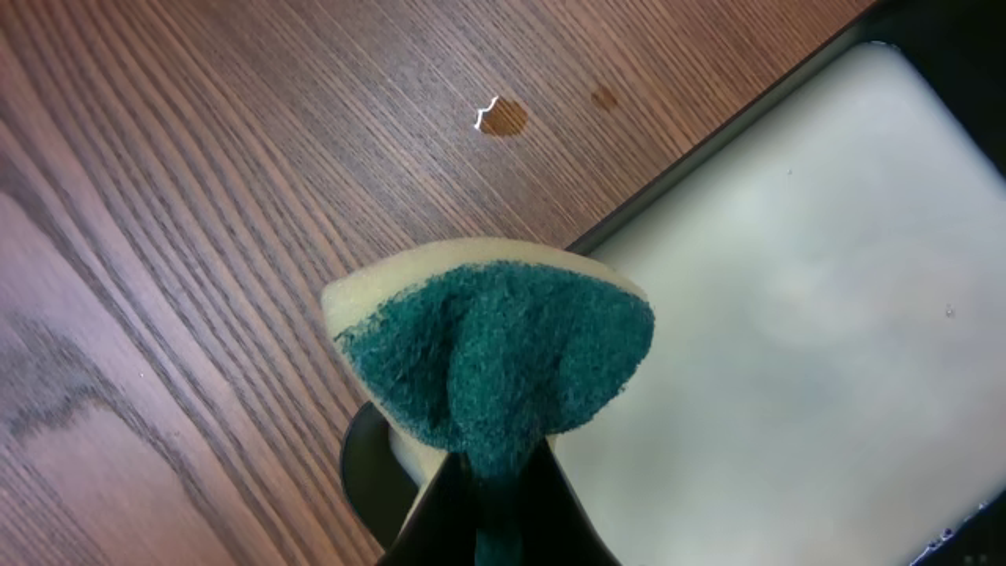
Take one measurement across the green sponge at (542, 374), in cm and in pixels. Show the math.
Physical span ≈ 4.3 cm
Opposite edges: (431, 445), (648, 307)
Span in the image = √((648 − 431)² + (445 − 307)²) = 257 px
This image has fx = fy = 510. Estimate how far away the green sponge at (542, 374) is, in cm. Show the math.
Distance = focal length × physical span / span in the image = 510 × 4.3 / 257 = 8.5 cm
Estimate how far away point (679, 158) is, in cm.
20.3
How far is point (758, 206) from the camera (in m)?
0.201
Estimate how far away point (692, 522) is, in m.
0.197
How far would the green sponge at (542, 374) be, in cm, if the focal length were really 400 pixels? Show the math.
Distance = focal length × physical span / span in the image = 400 × 4.3 / 257 = 6.7 cm
